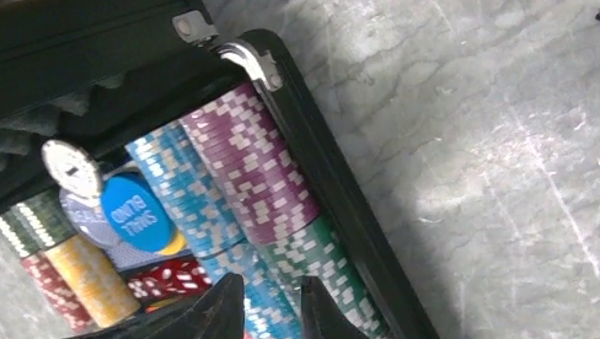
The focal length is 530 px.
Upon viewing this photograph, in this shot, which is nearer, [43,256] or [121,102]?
[121,102]

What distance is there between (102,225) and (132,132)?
0.320ft

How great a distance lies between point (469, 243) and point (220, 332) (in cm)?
16.4

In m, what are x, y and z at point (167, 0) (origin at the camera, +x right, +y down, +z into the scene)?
(-0.047, -0.059, 0.192)

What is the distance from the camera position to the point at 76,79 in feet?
0.51

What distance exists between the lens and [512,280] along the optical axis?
245 mm

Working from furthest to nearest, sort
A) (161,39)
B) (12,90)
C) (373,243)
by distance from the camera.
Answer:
(373,243) → (161,39) → (12,90)

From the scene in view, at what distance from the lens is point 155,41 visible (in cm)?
18.2

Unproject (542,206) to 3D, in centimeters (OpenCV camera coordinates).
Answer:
(10.1, 1.6, 22.2)

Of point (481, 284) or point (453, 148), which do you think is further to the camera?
point (481, 284)

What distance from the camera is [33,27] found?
148 millimetres

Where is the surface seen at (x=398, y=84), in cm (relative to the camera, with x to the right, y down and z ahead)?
(4.1, -3.5, 22.8)

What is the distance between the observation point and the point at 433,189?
0.797 feet

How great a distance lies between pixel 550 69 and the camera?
19.7 cm

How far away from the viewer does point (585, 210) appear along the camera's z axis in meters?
0.21

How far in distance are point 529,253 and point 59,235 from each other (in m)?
0.28

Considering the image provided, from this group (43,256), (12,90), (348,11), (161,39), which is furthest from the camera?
(43,256)

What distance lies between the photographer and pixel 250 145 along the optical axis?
22.8 centimetres

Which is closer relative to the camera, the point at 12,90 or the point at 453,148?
the point at 12,90

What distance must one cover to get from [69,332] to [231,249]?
0.35m

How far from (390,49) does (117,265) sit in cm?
23.7

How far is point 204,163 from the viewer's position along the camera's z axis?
258 mm

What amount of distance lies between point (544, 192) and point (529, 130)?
0.03 meters
